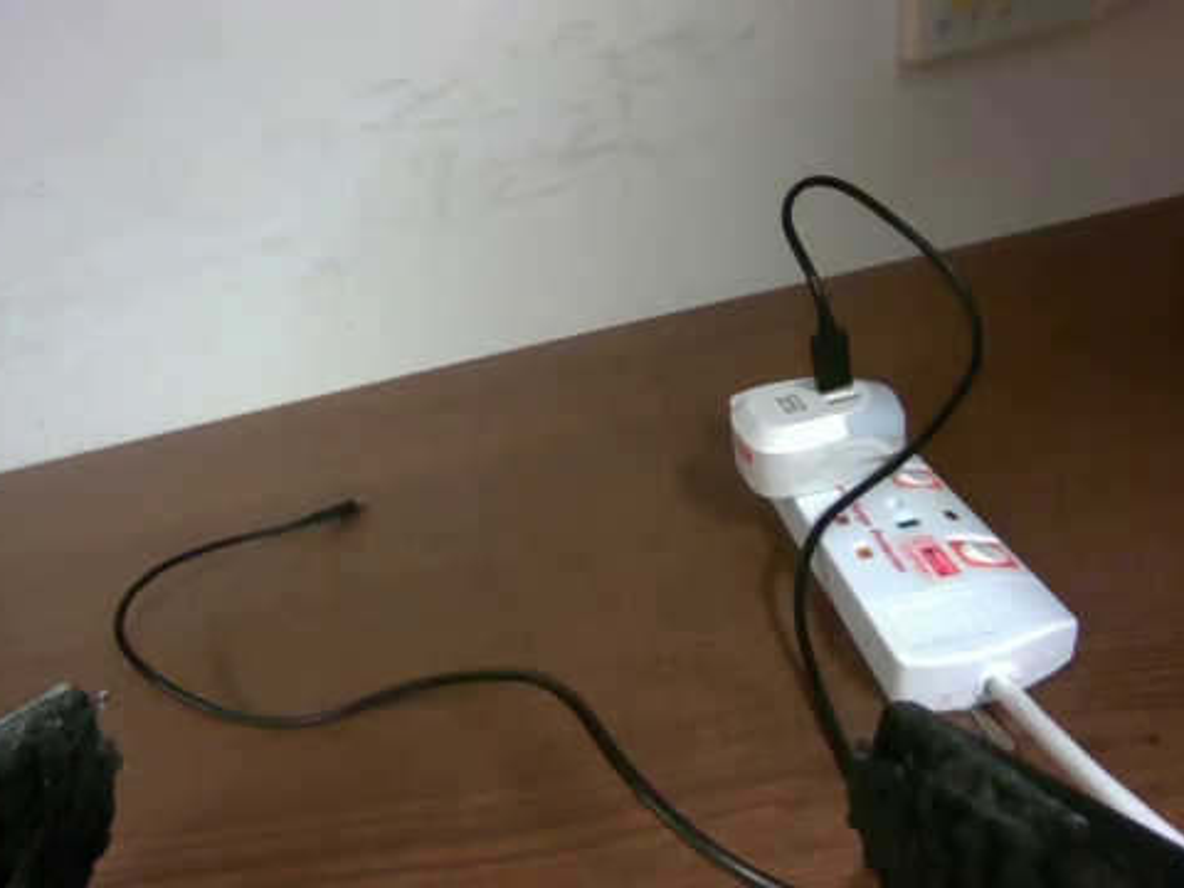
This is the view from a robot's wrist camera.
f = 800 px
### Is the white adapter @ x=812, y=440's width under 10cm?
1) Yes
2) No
1) Yes

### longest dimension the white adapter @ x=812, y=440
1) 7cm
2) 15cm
1) 7cm

